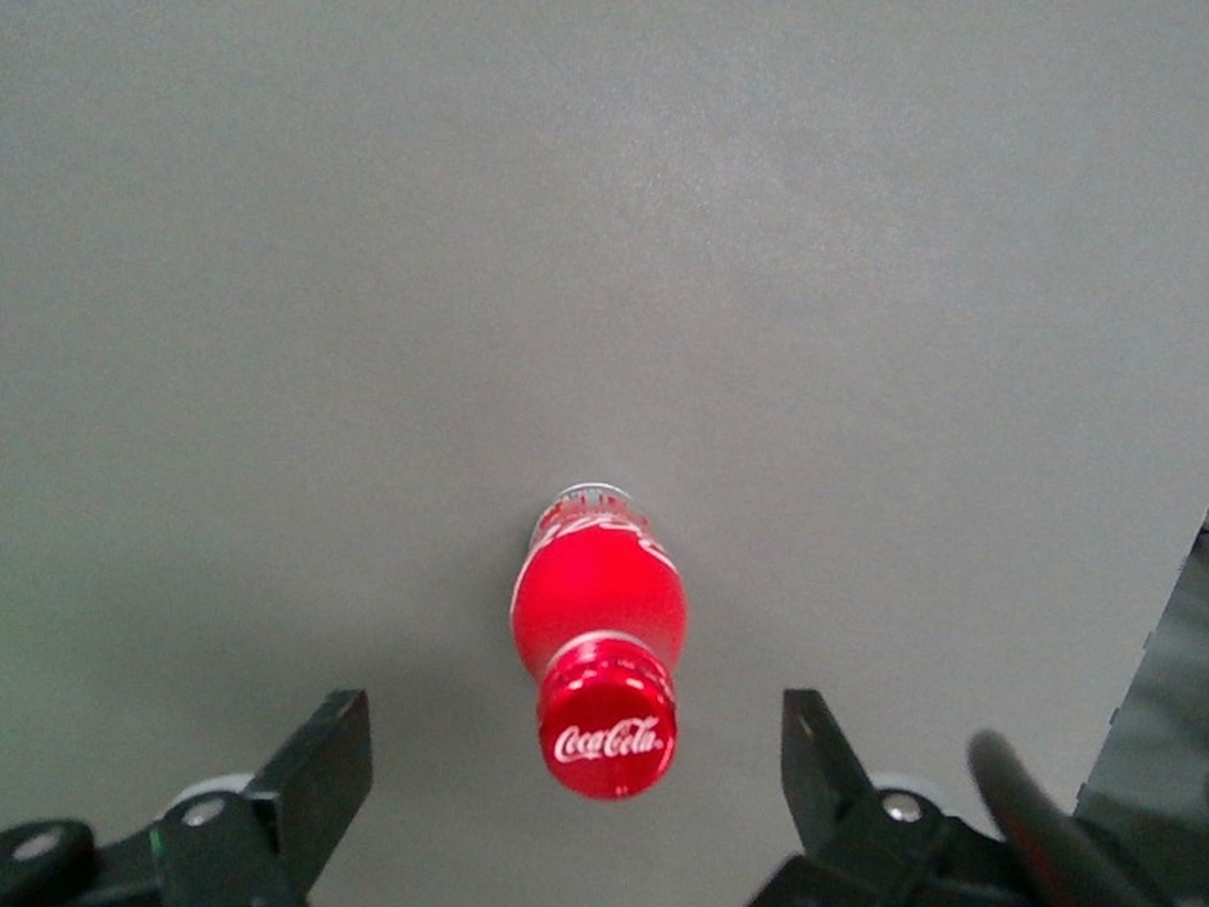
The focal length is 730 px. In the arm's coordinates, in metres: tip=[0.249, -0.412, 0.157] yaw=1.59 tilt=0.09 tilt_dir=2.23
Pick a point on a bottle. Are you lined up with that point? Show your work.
Bottle: pixel (597, 596)
Going straight down, the gripper lands at: (567, 695)
Gap right in the picture ~ 0.008 m
Gap up in the picture ~ 0.014 m
Picture right, in the arm's axes = (cos(yaw), sin(yaw)) = (cos(1.59), sin(1.59)) = (-0.019, 1.000)
Picture up, in the arm's axes = (-sin(yaw), cos(yaw)) = (-1.000, -0.019)
Move = gap right * picture right + gap up * picture up = 0.008 * (-0.019, 1.000) + 0.014 * (-1.000, -0.019) = (-0.014, 0.008) m
Target = tip + move = (0.249, -0.412) + (-0.014, 0.008) = (0.235, -0.404) m
Length of the move = sqrt((-0.014)**2 + 0.008**2) = 0.016 m
Lined up (within 0.02 m)? 0.016 < 0.02, so yes
